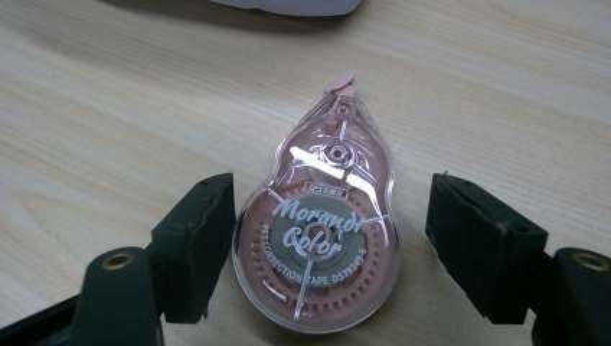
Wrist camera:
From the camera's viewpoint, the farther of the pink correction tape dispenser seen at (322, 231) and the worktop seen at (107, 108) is the worktop.
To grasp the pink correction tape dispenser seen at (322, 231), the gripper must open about four centimetres.
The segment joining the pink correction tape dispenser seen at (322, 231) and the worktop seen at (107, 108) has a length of eleven centimetres.
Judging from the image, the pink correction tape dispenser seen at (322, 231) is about six centimetres long.
